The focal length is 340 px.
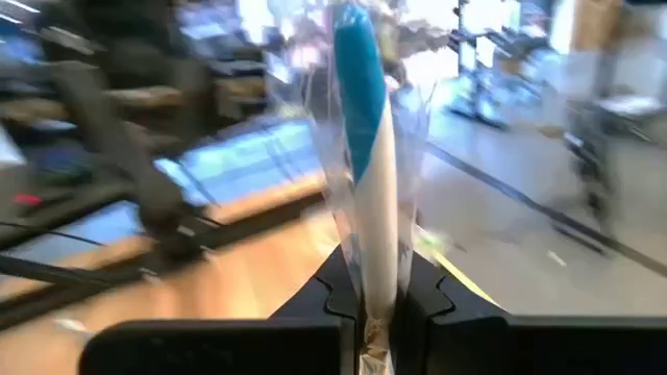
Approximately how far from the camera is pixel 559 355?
3.5 cm

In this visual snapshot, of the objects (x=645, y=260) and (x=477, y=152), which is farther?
(x=477, y=152)

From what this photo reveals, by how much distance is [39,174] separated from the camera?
94.0 cm

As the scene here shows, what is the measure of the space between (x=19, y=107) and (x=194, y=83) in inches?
4.29

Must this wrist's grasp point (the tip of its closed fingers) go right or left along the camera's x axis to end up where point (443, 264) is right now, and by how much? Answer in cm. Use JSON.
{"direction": "right", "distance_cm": 14.8}

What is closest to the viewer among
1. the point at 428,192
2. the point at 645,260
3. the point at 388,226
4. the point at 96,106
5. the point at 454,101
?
the point at 388,226

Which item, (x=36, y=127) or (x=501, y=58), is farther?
(x=501, y=58)

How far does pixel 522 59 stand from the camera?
362.0cm

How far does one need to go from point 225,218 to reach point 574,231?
1.739 meters

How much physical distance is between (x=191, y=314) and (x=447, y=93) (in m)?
3.772

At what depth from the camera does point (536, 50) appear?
359.6 cm

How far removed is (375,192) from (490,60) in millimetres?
4158

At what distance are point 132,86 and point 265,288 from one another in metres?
0.399

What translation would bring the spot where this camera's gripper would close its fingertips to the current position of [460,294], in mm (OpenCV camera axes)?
(13, 2, -44)

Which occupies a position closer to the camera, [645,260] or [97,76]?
[97,76]

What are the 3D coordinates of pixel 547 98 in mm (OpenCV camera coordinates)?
(2084, -899, 3349)

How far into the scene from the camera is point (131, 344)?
3.4 cm

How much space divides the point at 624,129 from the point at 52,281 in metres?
3.312

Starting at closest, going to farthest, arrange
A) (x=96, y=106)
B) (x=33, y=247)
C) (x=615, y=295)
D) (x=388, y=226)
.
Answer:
(x=388, y=226)
(x=96, y=106)
(x=33, y=247)
(x=615, y=295)

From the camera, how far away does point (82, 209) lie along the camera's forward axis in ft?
2.574

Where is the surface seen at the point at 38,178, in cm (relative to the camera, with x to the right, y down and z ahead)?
(-82.8, -2.5, 90.9)

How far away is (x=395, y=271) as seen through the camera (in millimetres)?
75

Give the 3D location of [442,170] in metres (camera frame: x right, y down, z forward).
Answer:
(0.763, -0.131, 2.511)

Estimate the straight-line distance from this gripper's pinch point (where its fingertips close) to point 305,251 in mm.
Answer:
522

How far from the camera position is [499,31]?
351.1cm

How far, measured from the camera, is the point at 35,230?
72.4 cm

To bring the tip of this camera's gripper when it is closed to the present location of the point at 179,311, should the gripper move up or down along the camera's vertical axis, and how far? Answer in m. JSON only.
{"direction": "down", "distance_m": 0.181}
